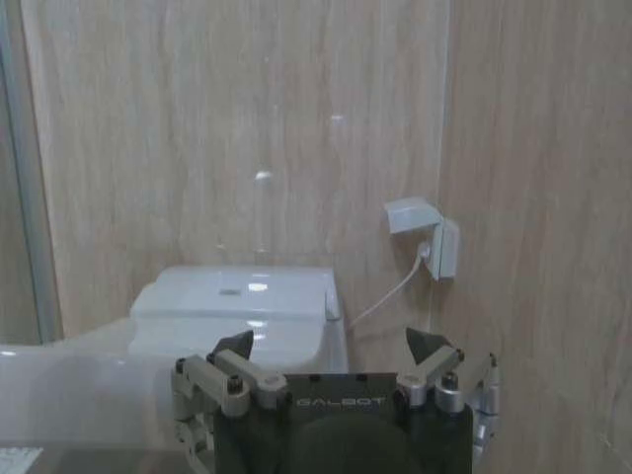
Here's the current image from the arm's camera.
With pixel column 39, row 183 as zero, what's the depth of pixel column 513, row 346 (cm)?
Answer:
About -35.7cm
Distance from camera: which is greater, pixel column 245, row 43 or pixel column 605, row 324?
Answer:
Pixel column 245, row 43
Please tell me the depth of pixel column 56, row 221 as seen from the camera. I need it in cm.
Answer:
About 89.5cm
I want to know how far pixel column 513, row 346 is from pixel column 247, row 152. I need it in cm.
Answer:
About 66.8cm
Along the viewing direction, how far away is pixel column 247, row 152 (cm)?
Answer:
About 84.2cm
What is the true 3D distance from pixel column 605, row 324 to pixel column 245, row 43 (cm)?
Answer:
About 80.4cm
